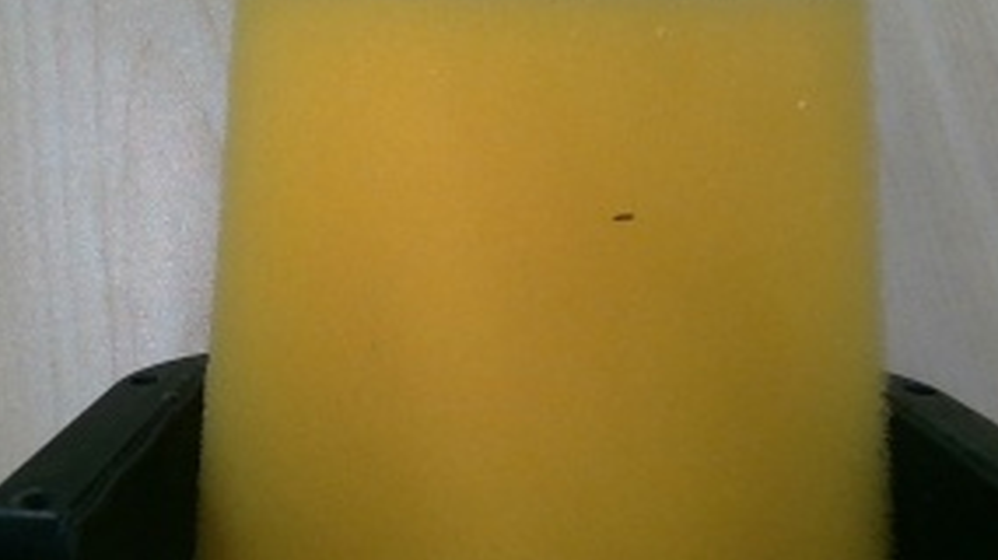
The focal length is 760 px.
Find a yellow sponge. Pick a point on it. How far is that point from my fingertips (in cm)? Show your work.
Where the fingertips would meet: pixel (499, 397), depth ≈ 11.2 cm
Yellow sponge: pixel (541, 505), depth ≈ 6.6 cm
Ahead = object depth − fingertip depth = 6.6 − 11.2 = -4.6 cm
Right of the fingertips ≈ 0.0 cm
Down from the fingertips ≈ 0.6 cm
Distance = √(ahead² + right² + down²) = √((-4.6)² + 0.0² + 0.6²) = 4.6 cm
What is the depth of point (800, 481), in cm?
6.7
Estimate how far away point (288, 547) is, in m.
0.07
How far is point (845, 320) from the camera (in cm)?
6.8
